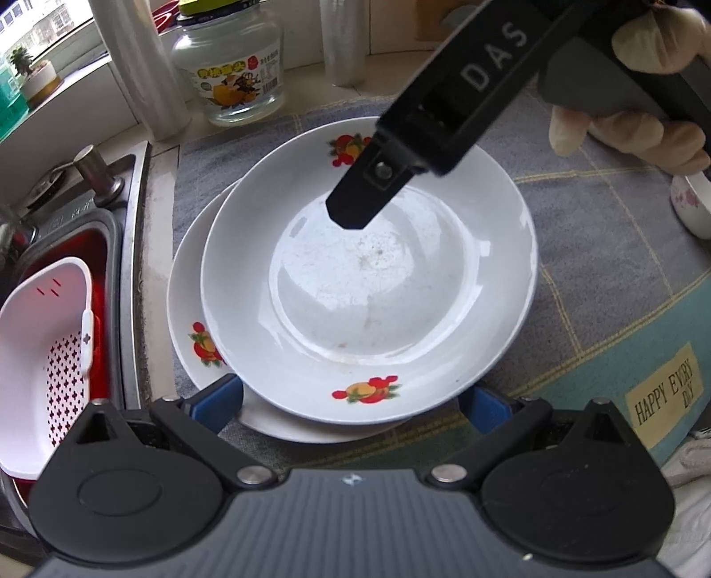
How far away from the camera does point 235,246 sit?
0.582ft

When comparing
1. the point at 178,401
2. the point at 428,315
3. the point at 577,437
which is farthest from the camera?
the point at 428,315

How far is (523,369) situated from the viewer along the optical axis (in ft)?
0.613

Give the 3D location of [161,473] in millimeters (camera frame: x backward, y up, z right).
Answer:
(-54, -37, -40)

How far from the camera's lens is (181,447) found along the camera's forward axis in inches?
2.83

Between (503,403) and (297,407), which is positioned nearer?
(503,403)

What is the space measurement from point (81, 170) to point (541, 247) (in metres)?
0.434

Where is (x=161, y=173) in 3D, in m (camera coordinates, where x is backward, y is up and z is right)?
(-0.275, 0.125, -0.191)

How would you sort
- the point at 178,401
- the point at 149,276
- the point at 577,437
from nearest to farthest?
1. the point at 577,437
2. the point at 178,401
3. the point at 149,276

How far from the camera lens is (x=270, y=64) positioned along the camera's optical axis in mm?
254

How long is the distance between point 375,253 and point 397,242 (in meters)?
0.014

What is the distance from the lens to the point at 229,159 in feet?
0.879

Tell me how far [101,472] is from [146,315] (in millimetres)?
191

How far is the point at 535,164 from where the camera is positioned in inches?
10.38

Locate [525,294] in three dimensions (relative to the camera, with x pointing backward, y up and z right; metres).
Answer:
(-0.125, 0.001, 0.073)

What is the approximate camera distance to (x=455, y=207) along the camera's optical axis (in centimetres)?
17.9

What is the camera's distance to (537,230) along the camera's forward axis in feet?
0.760

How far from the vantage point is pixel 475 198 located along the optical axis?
16.8 cm

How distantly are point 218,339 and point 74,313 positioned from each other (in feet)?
0.679

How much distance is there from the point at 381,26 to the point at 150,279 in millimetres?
406

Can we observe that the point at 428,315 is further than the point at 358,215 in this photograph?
Yes

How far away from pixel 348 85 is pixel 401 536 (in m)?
0.397

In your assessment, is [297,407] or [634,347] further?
[634,347]
